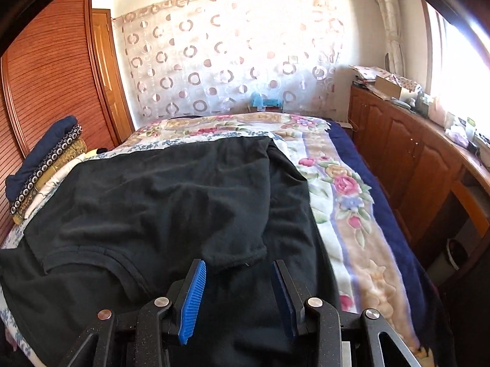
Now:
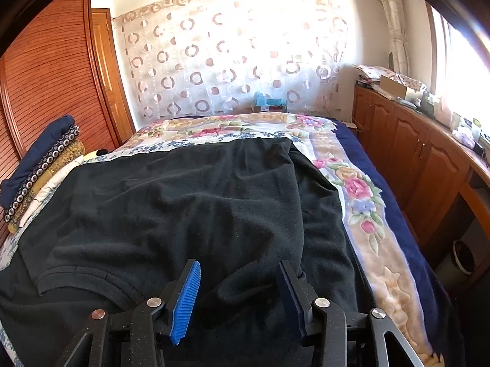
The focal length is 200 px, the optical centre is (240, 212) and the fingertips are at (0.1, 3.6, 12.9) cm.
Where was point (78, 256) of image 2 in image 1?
[80, 237]
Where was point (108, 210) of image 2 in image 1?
[108, 198]
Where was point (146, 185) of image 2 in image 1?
[141, 177]
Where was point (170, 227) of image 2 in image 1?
[158, 210]
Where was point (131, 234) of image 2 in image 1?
[127, 216]
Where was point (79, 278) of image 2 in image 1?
[81, 255]
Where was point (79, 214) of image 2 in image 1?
[82, 203]
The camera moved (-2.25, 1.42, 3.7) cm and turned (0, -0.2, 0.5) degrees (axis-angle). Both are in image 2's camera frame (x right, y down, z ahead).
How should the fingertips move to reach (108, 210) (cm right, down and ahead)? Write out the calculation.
Match in image 1: (108, 198)
Lens distortion: too large to triangulate
Estimated depth ≈ 21.9 cm
Right of the camera ≈ -17.3 cm
Down from the camera ≈ -0.3 cm
From the fingertips = (right, down, depth) - fingertips = (-17.3, -0.3, 21.9) - (0.1, 3.6, 12.9) = (-17.4, -3.9, 9.0) cm
Would closing now pinch that exact spot? no
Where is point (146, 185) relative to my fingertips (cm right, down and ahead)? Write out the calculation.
Match in image 1: (141, 177)
Lens distortion: too large to triangulate
Estimated depth ≈ 23.3 cm
Right of the camera ≈ -12.0 cm
Down from the camera ≈ -3.5 cm
From the fingertips = (right, down, depth) - fingertips = (-12.0, -3.5, 23.3) - (0.1, 3.6, 12.9) = (-12.1, -7.1, 10.4) cm
Would closing now pinch that exact spot? no
